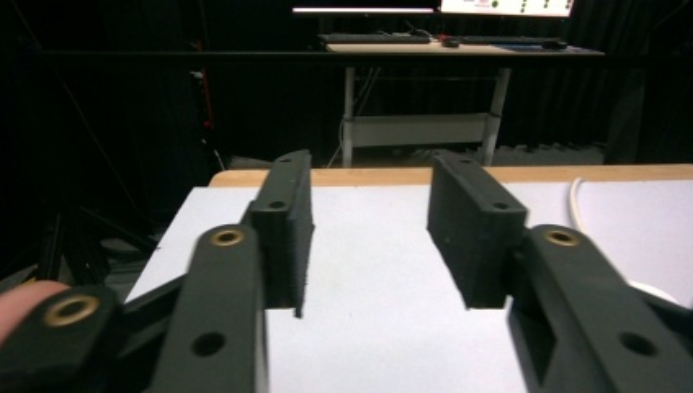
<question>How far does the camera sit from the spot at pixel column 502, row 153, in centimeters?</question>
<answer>Roughly 257 centimeters.</answer>
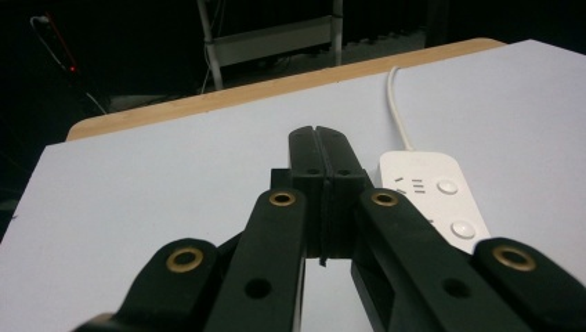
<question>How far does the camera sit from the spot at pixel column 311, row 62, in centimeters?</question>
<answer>Roughly 226 centimeters.</answer>
